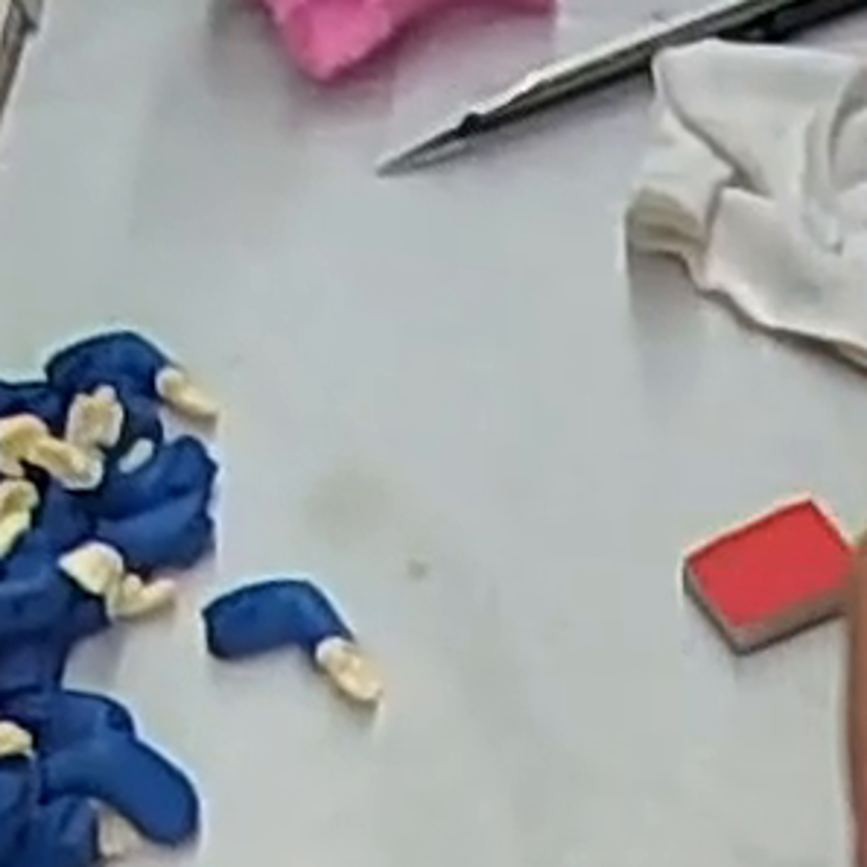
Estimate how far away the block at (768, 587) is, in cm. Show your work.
Edges: (698, 612), (850, 540)
Real size ~ 2.4 cm
Size in pixels = sqrt((850 - 698)**2 + (612 - 540)**2) = 168 px
Focal length ~ 2160 px
Depth = focal length * real size / size in pixels = 2160 * 2.4 / 168 = 30.9 cm
